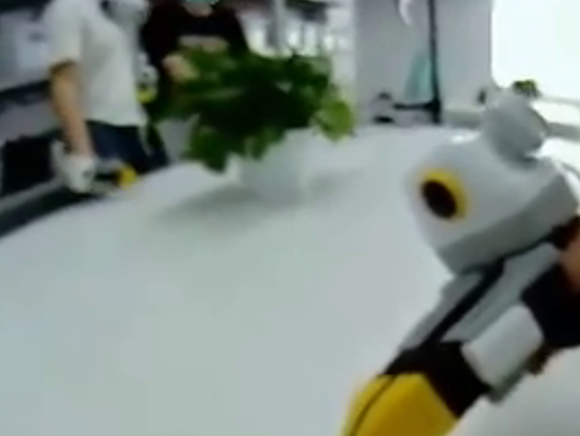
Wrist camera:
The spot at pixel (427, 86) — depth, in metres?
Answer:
1.992 metres or so.
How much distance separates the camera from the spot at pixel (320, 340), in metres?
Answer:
Roughly 0.395 metres.
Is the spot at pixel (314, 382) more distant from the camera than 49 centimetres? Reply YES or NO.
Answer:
NO
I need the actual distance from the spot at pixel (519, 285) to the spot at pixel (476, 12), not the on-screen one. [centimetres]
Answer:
Estimated: 539.3 centimetres.
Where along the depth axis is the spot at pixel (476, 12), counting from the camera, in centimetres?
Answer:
Depth: 460.6 centimetres.
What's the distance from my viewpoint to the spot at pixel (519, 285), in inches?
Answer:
Looks like 7.0 inches.
